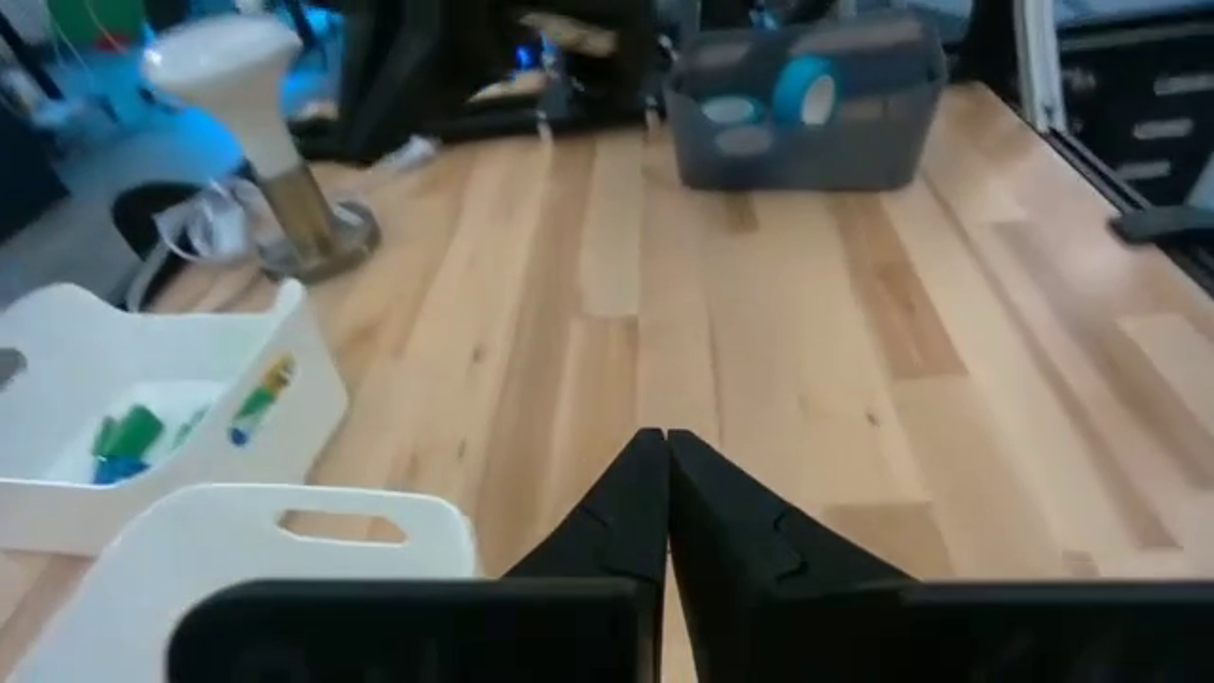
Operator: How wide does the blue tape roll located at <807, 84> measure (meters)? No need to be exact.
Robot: 0.05 m.
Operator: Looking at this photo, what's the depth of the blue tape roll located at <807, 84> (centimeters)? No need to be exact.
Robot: 46 cm.
